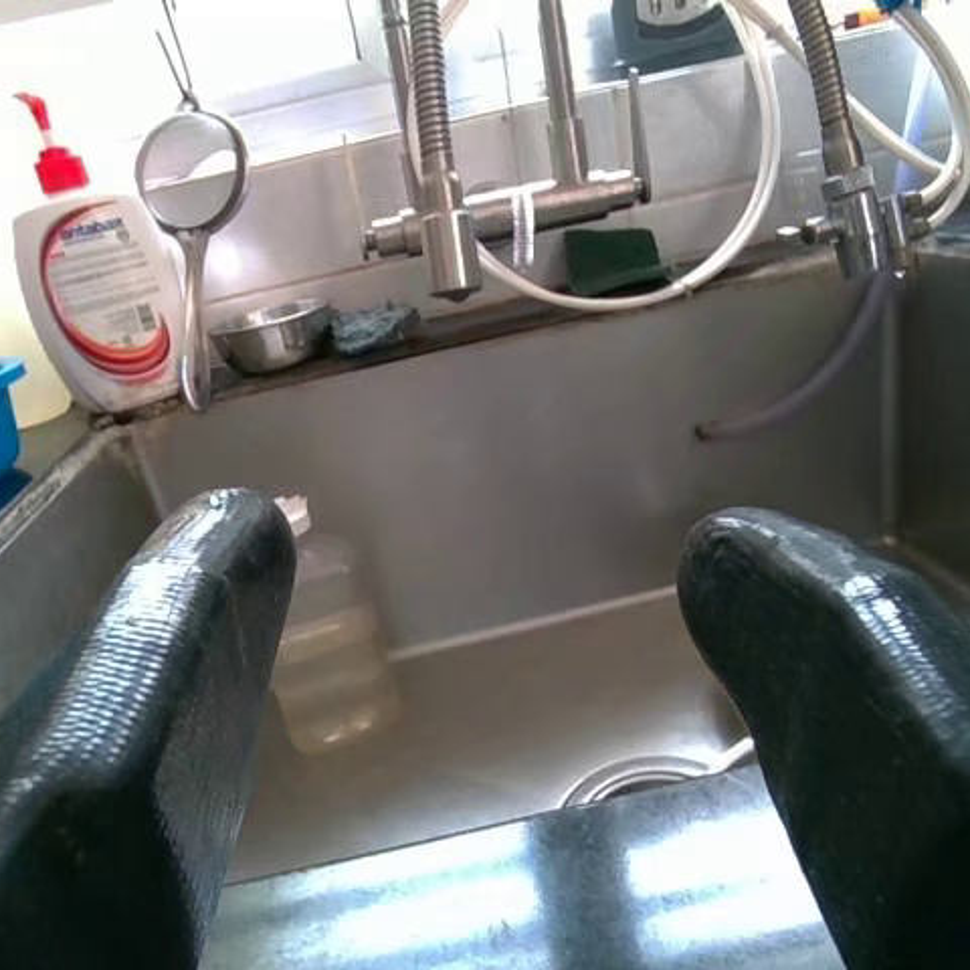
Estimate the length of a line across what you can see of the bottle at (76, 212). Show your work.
True size ≈ 19.0 cm
Edge pixels: (39, 99), (141, 405)
Apparent size = √((141 − 39)² + (405 − 99)²) = 323 px
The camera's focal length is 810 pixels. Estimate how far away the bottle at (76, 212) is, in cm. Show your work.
Depth = focal length × true size ÷ apparent size = 810 × 19.0 ÷ 323 = 47.6 cm
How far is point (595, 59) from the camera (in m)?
0.58
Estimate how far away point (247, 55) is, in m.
0.60
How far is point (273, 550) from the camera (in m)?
0.09
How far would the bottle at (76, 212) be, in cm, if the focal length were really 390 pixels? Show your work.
Depth = focal length × true size ÷ apparent size = 390 × 19.0 ÷ 323 = 22.9 cm
